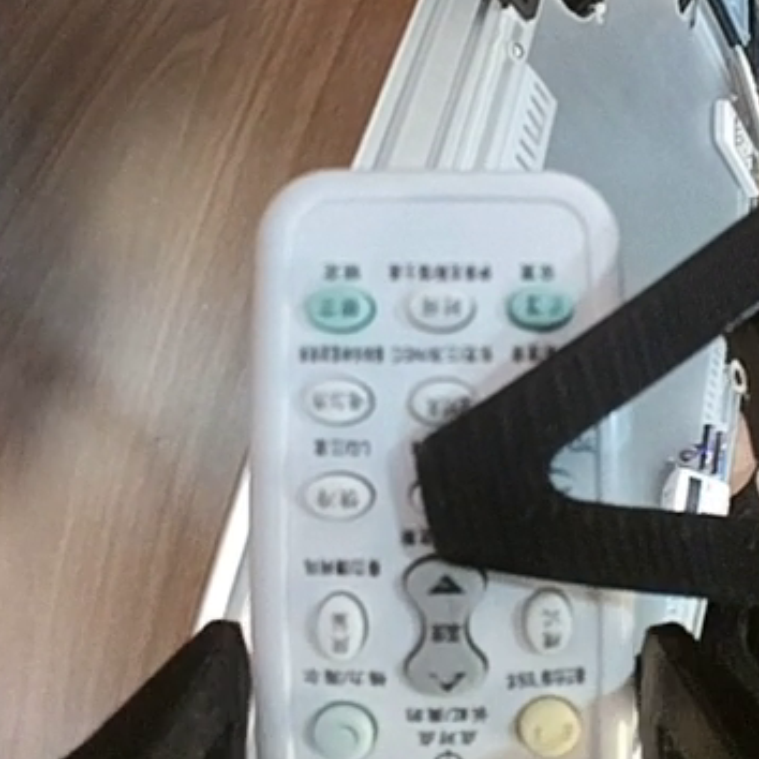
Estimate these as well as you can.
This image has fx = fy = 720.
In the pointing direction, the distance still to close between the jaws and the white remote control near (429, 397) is 1.6 cm.
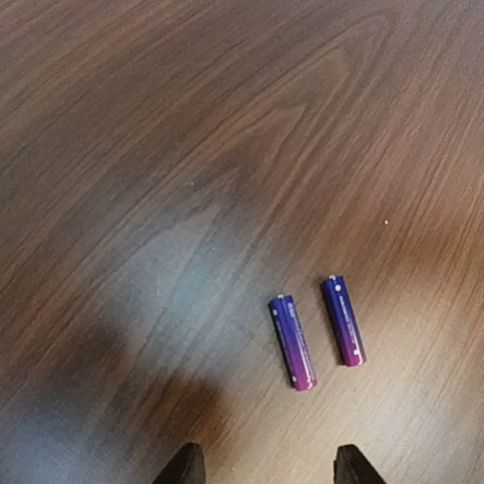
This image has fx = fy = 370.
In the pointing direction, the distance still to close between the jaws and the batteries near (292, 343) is 6.9 cm.
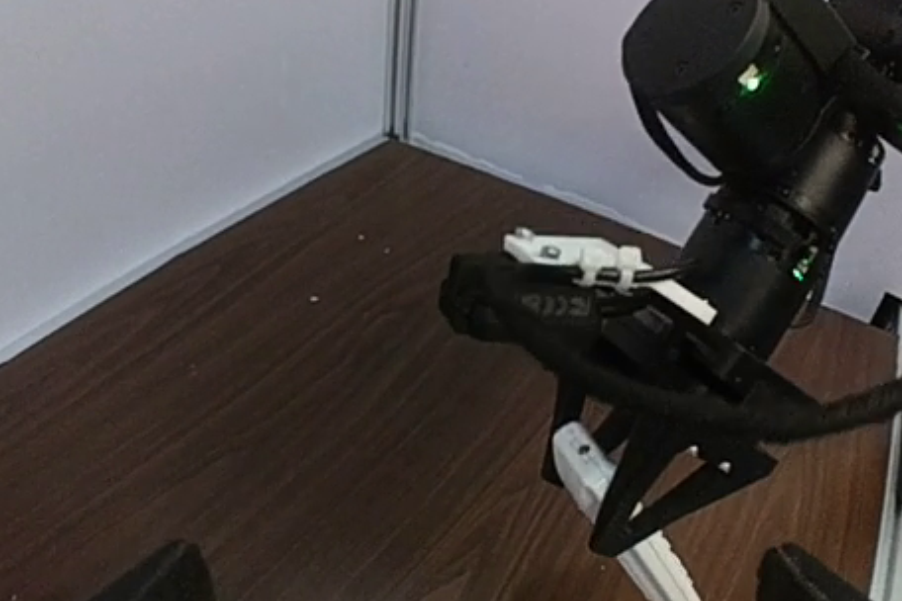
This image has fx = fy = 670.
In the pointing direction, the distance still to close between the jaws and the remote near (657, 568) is 13.1 cm.
